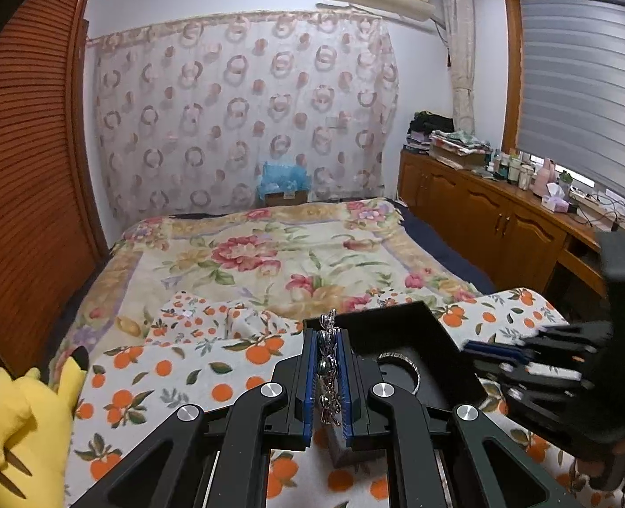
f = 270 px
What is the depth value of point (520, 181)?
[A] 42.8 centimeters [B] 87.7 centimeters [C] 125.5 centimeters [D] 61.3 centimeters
[C] 125.5 centimeters
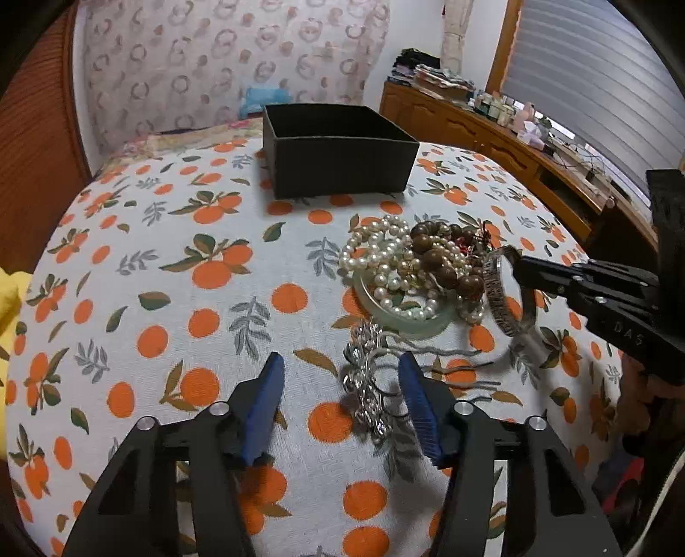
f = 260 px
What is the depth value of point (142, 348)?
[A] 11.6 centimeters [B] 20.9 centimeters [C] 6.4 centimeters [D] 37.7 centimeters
[A] 11.6 centimeters
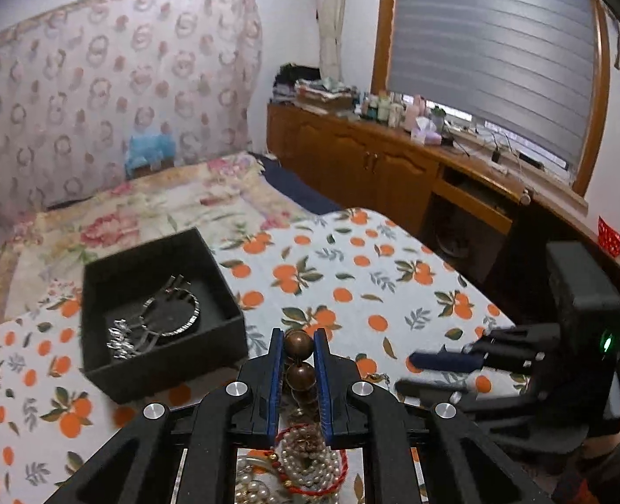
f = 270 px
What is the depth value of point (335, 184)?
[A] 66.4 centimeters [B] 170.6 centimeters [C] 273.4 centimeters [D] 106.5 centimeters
[B] 170.6 centimeters
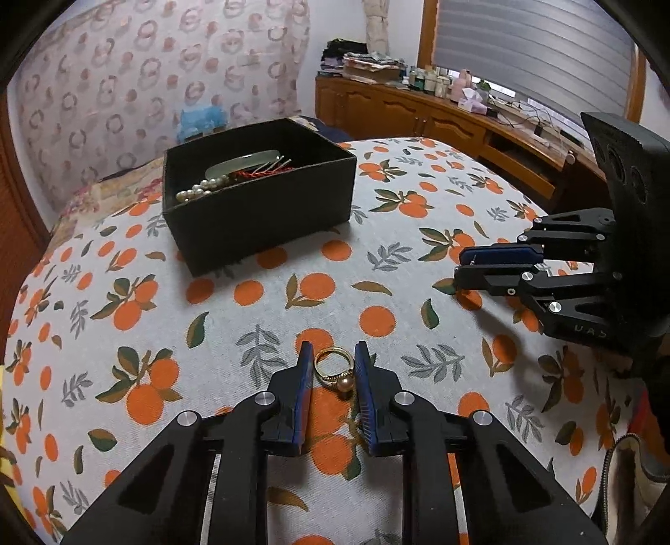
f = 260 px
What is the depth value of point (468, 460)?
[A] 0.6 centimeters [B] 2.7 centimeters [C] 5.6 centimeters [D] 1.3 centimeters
[C] 5.6 centimeters
